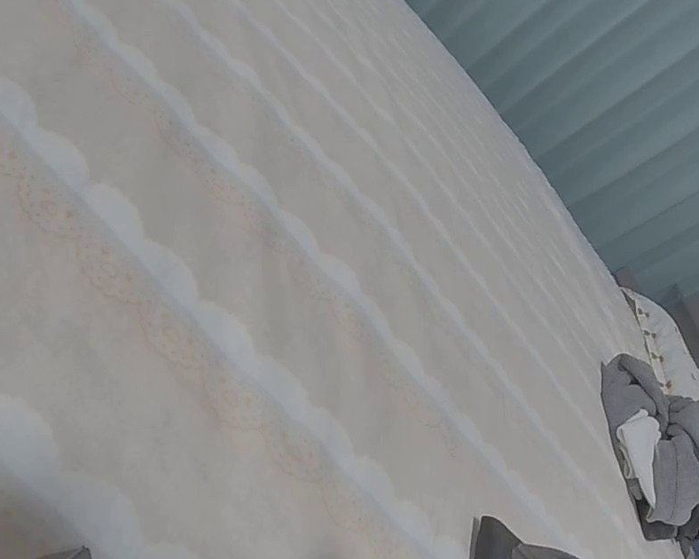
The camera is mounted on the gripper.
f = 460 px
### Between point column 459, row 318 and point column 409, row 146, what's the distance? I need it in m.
I'd say 0.178 metres.

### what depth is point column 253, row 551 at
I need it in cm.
Roughly 12.0 centimetres.

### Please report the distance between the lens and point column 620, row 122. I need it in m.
That's 1.350 metres.

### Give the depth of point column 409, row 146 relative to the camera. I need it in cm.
40.7 centimetres or so.

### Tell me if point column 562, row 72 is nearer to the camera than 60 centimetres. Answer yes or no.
No.

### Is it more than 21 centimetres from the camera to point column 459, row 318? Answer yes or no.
Yes.

